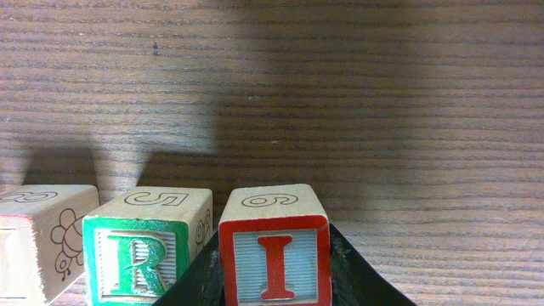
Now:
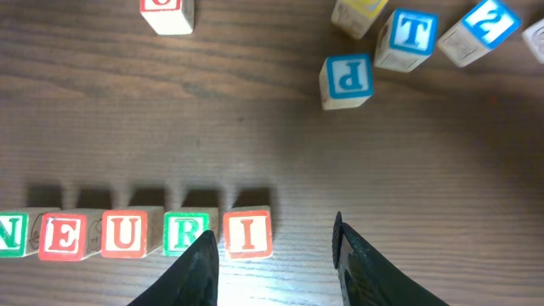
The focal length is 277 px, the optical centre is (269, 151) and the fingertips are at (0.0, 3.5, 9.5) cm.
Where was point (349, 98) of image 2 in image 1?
out of view
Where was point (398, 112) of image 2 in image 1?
out of view
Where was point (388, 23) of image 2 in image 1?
out of view
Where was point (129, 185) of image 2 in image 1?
[17, 143]
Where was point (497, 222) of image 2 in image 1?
out of view
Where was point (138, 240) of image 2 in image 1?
[20, 277]
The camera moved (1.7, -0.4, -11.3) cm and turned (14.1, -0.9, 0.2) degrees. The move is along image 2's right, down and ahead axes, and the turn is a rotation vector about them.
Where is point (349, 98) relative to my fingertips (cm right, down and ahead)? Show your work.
In image 1: out of view, so can't triangulate
Estimated depth ~ 18.4 cm
Right of the camera = (x - centre x) * depth / focal length = (349 - 269) * 18.4 / 277 = 5.3 cm
Down from the camera = (y - centre y) * depth / focal length = (98 - 151) * 18.4 / 277 = -3.5 cm
Offset = (right, down, depth) - fingertips = (5.3, -3.5, 18.4) - (0.0, 3.5, 9.5) = (5.3, -7.0, 8.9) cm
Would the fingertips close on that exact spot? no
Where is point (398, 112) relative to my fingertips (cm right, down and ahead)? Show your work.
In image 1: out of view, so can't triangulate
Estimated depth ~ 21.3 cm
Right of the camera = (x - centre x) * depth / focal length = (398 - 269) * 21.3 / 277 = 9.9 cm
Down from the camera = (y - centre y) * depth / focal length = (112 - 151) * 21.3 / 277 = -3.0 cm
Offset = (right, down, depth) - fingertips = (9.9, -3.0, 21.3) - (0.0, 3.5, 9.5) = (9.9, -6.5, 11.8) cm
Would the fingertips close on that exact spot? no
